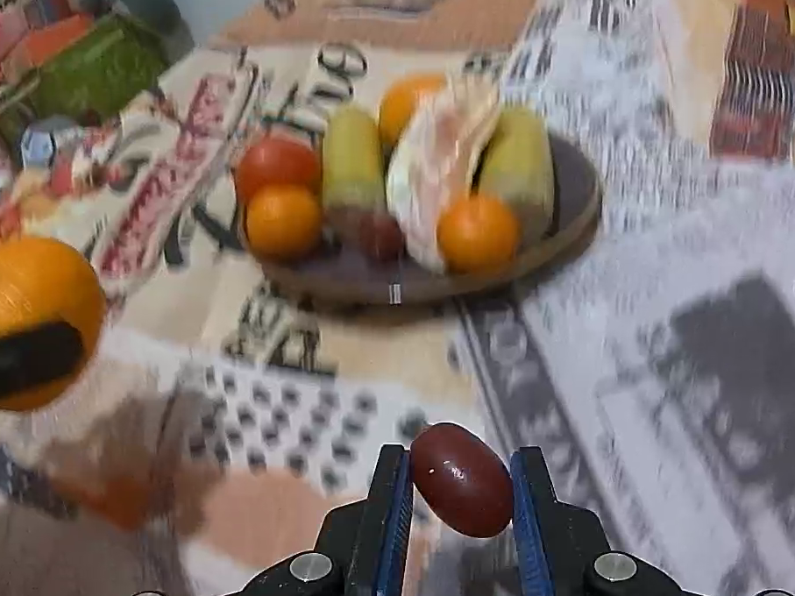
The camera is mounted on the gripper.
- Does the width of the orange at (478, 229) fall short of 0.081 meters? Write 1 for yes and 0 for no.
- 1
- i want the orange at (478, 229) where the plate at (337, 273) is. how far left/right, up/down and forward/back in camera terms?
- left: 0.064 meters, down: 0.014 meters, forward: 0.031 meters
